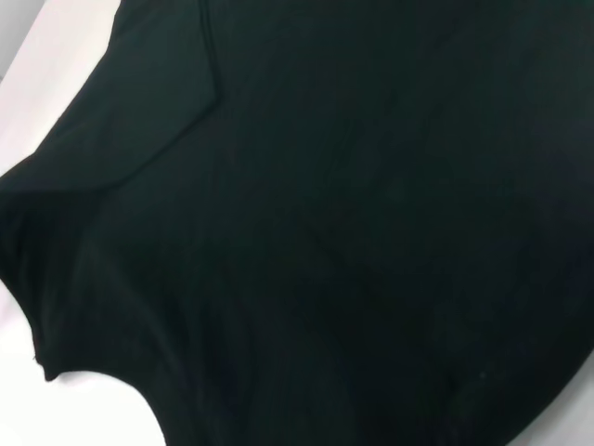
the spot at pixel (531, 221) depth estimate	22.3 cm.
the spot at pixel (342, 350) observed depth	25.3 cm.
estimated 3D distance, the spot at pixel (543, 395) to the spot at pixel (342, 350)	8.6 cm.
viewer distance to the spot at pixel (436, 382)	22.3 cm.
depth reading for the spot at pixel (404, 408)	22.7 cm.
the spot at pixel (543, 395) z distance from camera	19.9 cm.
measured distance the spot at pixel (404, 408) to the spot at pixel (531, 221)	9.0 cm.
